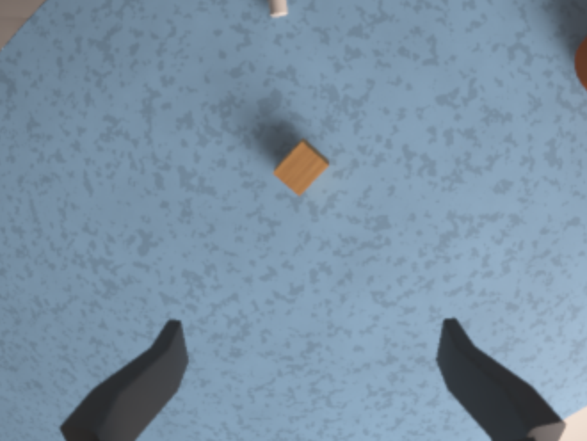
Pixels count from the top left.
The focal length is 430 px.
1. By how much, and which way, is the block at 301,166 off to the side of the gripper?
left: 0.6 cm
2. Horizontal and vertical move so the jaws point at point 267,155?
left: 2.6 cm, then up: 5.7 cm
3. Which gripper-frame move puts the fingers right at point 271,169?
left: 2.4 cm, then up: 4.9 cm, then forward: 10.4 cm
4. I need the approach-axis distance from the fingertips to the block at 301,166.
~8.9 cm
